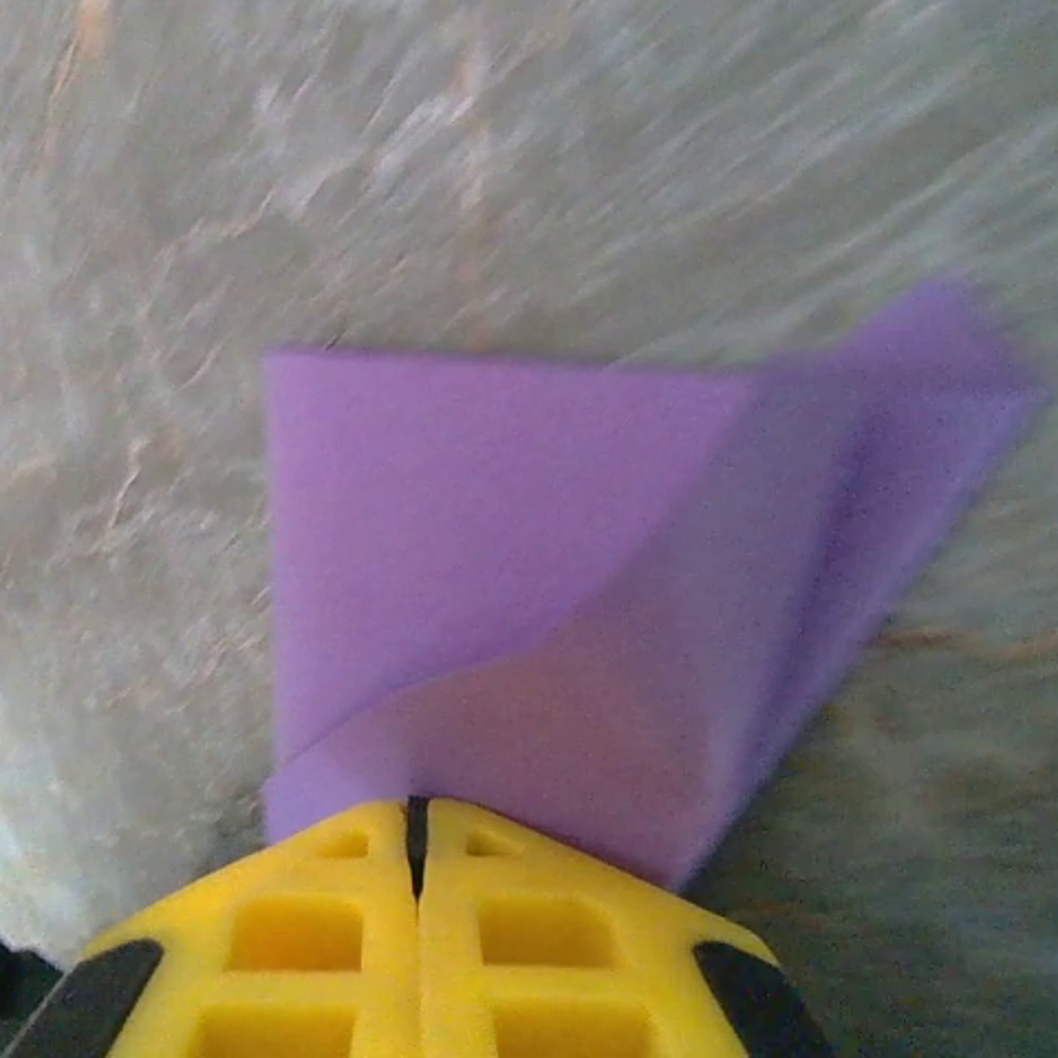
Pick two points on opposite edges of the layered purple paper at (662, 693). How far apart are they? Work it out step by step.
Physical span ≈ 4.7 cm
Opposite edges: (629, 368), (682, 883)
Apparent span = √((682 - 629)² + (883 - 368)²) = 518 px
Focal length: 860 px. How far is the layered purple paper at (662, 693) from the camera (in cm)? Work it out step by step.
Distance from the camera = focal length × physical span / apparent span = 860 × 4.7 / 518 = 7.8 cm
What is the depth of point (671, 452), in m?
0.072
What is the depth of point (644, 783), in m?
0.078
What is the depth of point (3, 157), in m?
0.170
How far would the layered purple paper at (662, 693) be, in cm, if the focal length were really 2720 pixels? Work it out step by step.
Distance from the camera = focal length × physical span / apparent span = 2720 × 4.7 / 518 = 24.7 cm
